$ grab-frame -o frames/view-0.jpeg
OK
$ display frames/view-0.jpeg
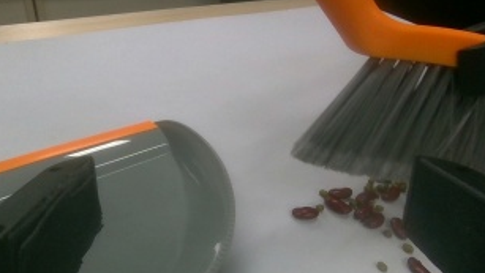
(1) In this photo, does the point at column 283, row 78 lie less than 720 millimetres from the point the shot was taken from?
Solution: yes
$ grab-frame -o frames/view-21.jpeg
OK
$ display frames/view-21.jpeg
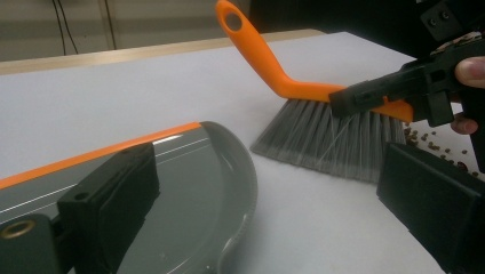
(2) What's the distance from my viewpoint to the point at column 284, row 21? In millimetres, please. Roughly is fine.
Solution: 1416 millimetres
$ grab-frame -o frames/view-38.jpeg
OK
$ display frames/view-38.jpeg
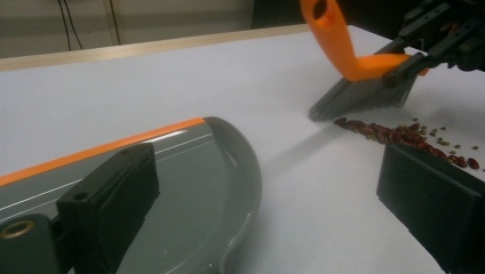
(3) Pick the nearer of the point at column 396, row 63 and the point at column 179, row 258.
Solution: the point at column 179, row 258
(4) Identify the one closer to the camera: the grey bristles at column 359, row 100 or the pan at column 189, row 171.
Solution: the pan
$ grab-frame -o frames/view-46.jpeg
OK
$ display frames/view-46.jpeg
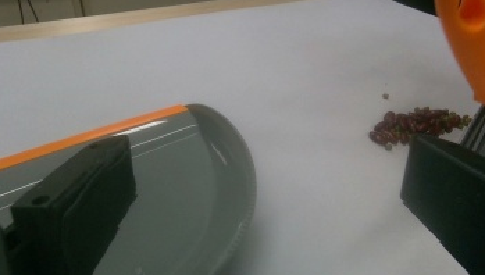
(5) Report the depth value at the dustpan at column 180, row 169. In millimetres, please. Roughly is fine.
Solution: 203 millimetres
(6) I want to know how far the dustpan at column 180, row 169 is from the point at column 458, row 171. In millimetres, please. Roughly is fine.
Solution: 160 millimetres
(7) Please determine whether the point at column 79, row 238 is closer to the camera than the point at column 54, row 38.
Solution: yes
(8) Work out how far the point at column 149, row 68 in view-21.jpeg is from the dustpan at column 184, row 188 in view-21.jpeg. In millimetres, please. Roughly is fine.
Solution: 227 millimetres
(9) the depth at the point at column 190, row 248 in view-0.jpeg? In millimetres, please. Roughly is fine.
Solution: 178 millimetres
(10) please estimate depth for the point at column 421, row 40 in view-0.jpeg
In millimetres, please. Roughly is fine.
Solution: 161 millimetres
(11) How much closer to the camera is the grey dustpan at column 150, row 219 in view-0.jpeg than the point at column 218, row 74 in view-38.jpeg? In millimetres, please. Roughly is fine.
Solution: 155 millimetres
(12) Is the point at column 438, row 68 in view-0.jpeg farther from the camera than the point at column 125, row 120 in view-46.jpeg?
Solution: no
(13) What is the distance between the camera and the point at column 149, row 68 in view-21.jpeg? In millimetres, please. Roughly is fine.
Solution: 351 millimetres
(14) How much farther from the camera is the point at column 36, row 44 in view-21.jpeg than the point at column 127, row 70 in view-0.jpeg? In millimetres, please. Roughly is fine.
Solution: 760 millimetres
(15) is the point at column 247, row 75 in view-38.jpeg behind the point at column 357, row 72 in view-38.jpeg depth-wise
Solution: yes
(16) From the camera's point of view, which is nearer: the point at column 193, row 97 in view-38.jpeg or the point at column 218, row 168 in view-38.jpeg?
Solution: the point at column 218, row 168 in view-38.jpeg
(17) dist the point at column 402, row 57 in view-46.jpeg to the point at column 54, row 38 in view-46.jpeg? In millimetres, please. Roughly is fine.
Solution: 418 millimetres
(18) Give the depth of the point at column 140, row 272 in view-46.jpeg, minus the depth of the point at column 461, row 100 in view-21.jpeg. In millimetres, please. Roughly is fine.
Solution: -36 millimetres
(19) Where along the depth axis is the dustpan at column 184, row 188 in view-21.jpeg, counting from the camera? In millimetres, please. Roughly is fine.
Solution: 194 millimetres
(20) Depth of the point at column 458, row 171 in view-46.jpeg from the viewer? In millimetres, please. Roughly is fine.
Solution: 75 millimetres
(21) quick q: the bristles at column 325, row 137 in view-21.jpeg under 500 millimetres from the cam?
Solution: yes
